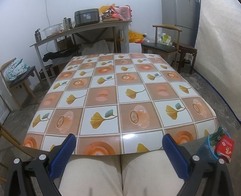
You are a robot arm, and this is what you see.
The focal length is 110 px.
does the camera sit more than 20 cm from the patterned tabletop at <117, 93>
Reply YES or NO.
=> YES
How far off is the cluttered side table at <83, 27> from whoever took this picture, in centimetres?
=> Roughly 86.7 cm from the viewpoint.
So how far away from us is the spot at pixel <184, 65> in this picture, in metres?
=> About 1.741 m.
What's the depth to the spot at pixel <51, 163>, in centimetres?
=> 5.6 cm.
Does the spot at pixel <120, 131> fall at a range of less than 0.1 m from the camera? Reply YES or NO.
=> NO
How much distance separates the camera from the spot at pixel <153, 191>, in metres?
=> Around 0.139 m.
